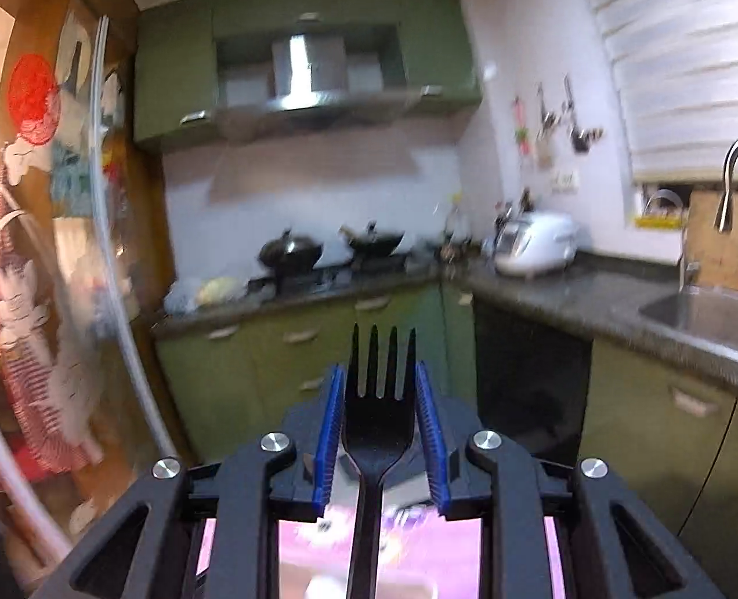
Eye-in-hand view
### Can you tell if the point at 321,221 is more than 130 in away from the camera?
No

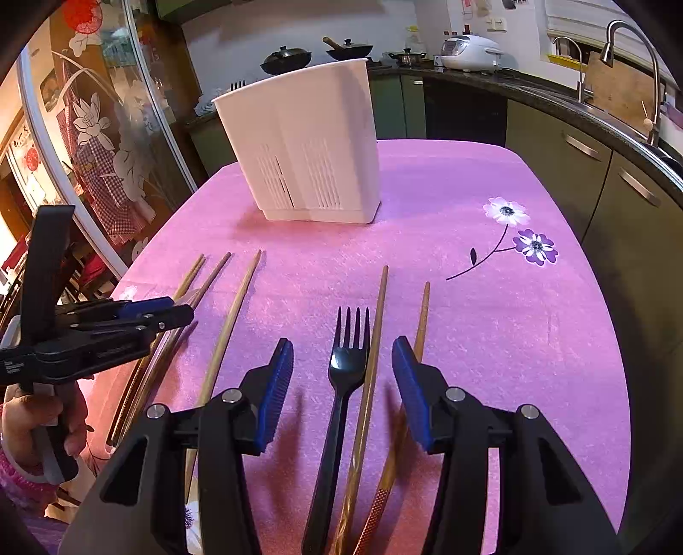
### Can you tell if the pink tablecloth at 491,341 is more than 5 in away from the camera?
Yes

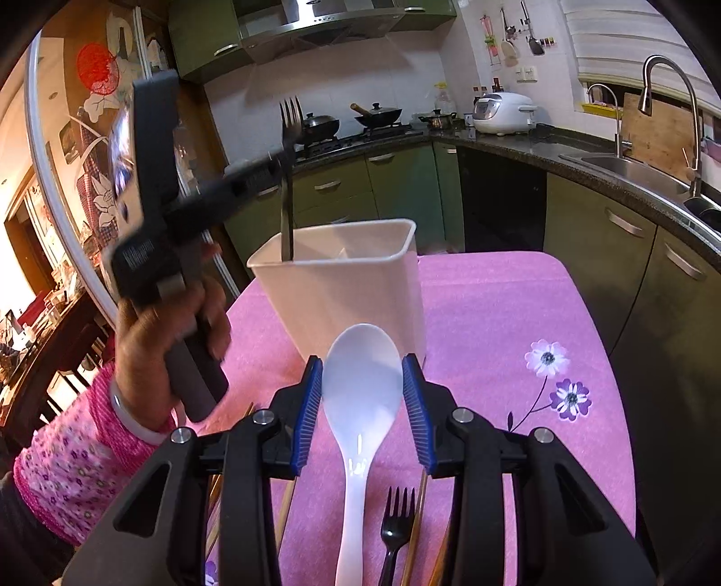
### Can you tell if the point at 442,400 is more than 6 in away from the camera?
No

